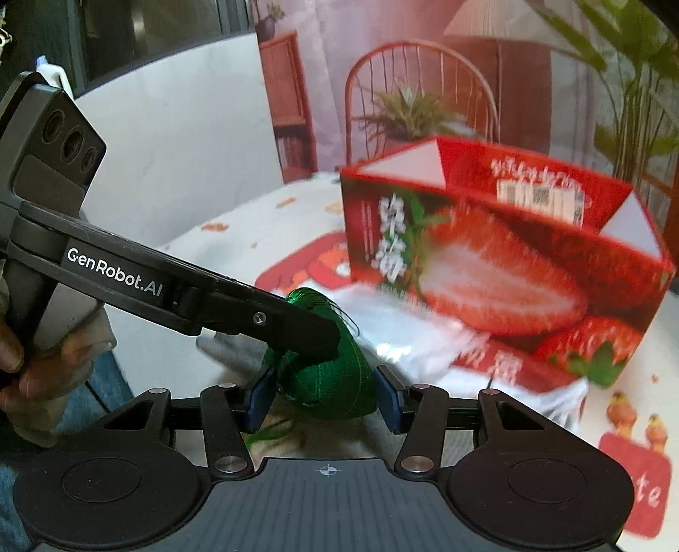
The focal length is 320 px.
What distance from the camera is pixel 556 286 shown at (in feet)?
0.626

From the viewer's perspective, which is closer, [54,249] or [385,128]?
[54,249]

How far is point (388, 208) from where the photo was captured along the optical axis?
0.271 metres

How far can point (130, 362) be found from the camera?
30.2 cm

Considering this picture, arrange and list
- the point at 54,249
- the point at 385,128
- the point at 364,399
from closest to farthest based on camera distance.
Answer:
the point at 54,249
the point at 364,399
the point at 385,128

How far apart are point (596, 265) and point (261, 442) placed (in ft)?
0.907

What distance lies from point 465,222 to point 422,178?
195 millimetres

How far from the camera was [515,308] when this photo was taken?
0.749ft

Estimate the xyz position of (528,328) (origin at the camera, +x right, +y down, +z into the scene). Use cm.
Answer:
(17.2, 2.6, 22.7)

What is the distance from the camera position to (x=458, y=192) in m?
0.216

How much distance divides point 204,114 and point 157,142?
221mm

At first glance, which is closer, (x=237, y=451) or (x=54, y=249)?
(x=237, y=451)

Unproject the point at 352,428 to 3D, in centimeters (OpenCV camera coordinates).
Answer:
(2.0, 9.5, 21.6)

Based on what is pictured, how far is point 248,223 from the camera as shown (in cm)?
53.9

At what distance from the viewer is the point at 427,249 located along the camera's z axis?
0.872 feet

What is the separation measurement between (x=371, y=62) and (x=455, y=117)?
24.8cm

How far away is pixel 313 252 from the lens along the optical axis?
1.396 ft

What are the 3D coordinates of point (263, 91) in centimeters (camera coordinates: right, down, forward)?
(-23.5, -78.2, 101.2)

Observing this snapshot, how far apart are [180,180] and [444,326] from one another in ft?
3.992

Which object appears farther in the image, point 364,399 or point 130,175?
point 130,175

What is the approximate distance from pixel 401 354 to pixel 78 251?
0.209 m

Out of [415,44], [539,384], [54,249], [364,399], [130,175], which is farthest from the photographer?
[130,175]

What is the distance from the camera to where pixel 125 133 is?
95.8 centimetres
